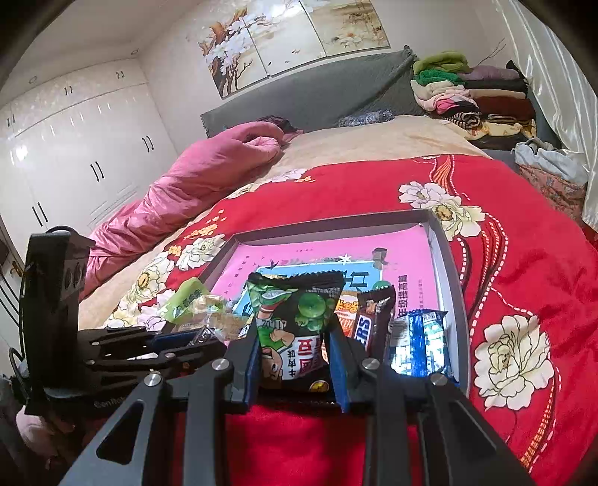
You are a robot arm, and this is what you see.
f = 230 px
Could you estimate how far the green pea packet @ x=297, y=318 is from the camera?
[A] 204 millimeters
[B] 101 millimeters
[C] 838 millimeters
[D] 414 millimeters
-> B
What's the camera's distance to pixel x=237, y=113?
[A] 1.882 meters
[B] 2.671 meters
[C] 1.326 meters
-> A
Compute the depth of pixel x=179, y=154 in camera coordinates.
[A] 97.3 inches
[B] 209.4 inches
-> A
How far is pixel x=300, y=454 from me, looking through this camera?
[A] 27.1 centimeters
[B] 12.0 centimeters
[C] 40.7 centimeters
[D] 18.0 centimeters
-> B
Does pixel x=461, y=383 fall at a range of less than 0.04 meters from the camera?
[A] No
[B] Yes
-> A
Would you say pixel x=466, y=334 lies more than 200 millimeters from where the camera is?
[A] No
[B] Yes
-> A
